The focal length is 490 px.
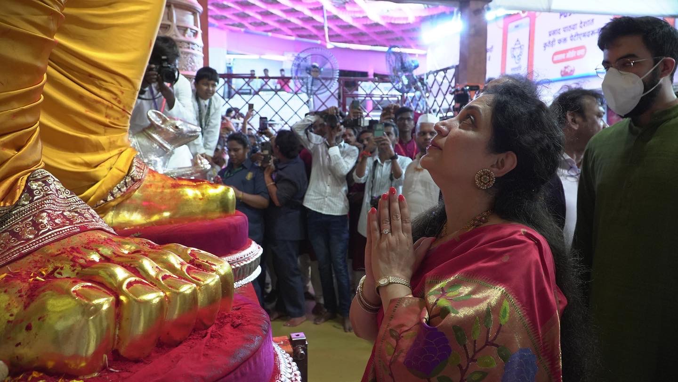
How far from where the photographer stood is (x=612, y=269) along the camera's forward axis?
1385 mm

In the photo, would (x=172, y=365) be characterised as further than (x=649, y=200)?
No

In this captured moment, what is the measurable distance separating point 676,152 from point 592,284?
0.44 metres

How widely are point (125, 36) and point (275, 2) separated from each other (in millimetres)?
10425

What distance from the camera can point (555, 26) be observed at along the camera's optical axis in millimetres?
6578

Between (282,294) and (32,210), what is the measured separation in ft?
8.62

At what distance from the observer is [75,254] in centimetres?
74

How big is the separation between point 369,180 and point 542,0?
1.43 m

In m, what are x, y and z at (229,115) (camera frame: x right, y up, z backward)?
(-1.44, 1.00, -6.41)

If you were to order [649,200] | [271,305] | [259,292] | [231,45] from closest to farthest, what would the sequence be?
[649,200]
[259,292]
[271,305]
[231,45]

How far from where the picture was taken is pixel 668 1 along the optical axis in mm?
2750

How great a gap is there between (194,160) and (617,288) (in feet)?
4.50

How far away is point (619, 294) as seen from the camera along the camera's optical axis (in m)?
1.36

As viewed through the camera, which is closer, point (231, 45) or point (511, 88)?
point (511, 88)

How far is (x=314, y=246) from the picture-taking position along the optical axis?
129 inches

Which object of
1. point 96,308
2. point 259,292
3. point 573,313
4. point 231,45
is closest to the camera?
point 96,308

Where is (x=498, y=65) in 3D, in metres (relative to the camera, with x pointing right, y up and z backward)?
(2.61, 2.06, -7.98)

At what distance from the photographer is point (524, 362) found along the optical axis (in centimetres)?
73

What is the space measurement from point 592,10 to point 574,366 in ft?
8.22

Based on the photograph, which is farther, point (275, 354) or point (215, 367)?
point (275, 354)

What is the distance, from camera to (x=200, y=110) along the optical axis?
9.20ft

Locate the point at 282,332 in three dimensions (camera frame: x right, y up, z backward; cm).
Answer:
(-36, -89, -307)

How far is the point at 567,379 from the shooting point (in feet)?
2.90
